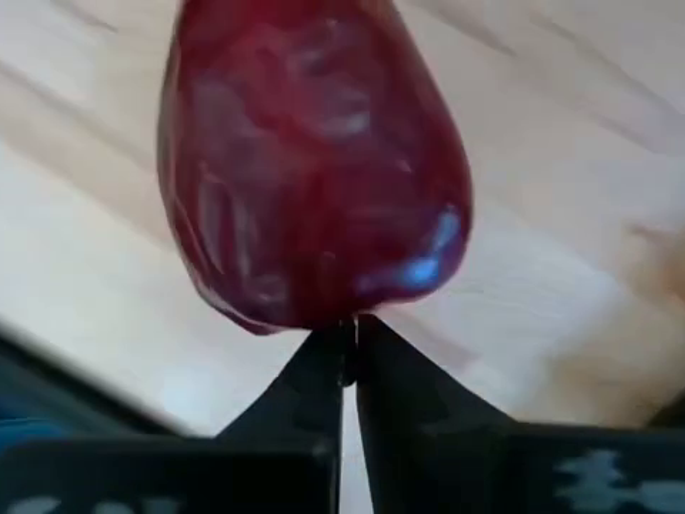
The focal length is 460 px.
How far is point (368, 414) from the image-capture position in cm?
9.0

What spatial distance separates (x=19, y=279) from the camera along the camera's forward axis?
0.563 ft

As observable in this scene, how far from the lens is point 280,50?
10.5cm

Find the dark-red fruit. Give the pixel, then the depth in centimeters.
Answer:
(308, 163), 10.2 centimeters

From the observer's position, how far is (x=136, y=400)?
19.0 cm

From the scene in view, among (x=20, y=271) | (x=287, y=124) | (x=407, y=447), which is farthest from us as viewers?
(x=20, y=271)

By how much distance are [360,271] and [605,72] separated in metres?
0.099

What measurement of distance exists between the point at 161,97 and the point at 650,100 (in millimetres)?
138

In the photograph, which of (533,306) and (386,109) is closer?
(386,109)

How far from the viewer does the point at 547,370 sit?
177 millimetres

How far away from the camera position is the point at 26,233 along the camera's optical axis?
16.5 centimetres

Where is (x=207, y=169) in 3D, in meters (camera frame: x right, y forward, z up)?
(-0.031, 0.103, 0.020)

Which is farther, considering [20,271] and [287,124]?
[20,271]

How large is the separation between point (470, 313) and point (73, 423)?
0.166 meters

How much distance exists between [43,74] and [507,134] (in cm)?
15.1

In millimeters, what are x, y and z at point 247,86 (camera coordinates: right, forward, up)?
(-22, 104, 39)

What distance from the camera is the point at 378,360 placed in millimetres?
81

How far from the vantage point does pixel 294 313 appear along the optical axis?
101 millimetres
